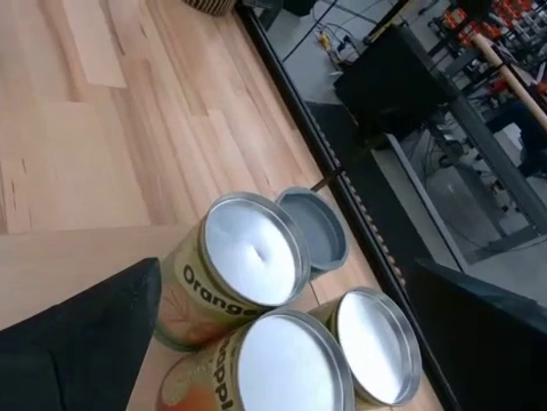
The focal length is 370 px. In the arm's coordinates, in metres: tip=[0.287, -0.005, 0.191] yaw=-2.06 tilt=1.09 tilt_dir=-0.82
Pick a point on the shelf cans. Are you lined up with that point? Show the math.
Shelf cans: at (286, 274)
Spot straight below the gripper: (110, 391)
Gap right in the image: about 0.054 m
Gap up in the image: about 0.045 m
Image right, in the arm's axes = (cos(yaw), sin(yaw)) = (cos(-2.06), sin(-2.06)) = (-0.470, -0.883)
Image up, in the arm's axes = (-sin(yaw), cos(yaw)) = (0.883, -0.470)
Move = gap right * image right + gap up * image up = 0.054 * (-0.470, -0.883) + 0.045 * (0.883, -0.470) = (0.014, -0.069) m
Target = tip + move = (0.287, -0.005) + (0.014, -0.069) = (0.301, -0.074) m
Length of the move = sqrt(0.014^2 + (-0.069)^2) = 0.070 m
Lined up (within 0.02 m)? 0.070 >= 0.02, so no
